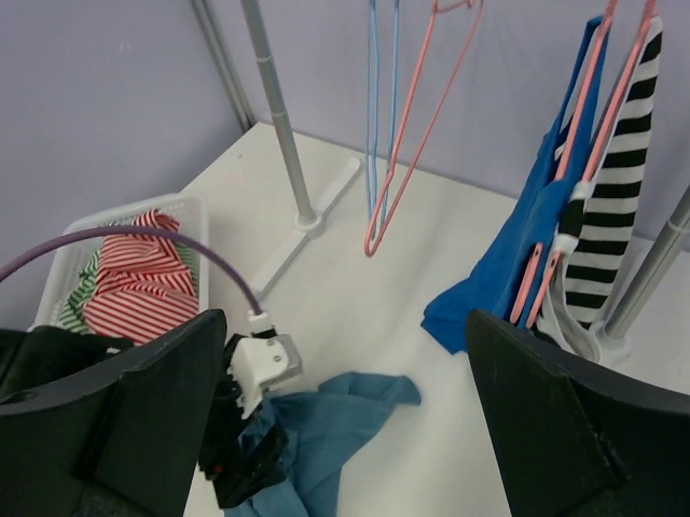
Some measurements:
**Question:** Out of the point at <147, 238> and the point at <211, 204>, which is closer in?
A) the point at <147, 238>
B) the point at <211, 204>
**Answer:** A

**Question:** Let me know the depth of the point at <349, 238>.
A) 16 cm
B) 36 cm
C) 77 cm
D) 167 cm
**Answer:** C

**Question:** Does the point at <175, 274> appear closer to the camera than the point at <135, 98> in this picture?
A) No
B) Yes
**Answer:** B

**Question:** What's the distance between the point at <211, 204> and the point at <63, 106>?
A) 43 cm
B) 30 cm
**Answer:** B

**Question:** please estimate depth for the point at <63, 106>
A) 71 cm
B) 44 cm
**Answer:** A

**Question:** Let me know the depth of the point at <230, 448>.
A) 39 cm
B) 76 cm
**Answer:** A

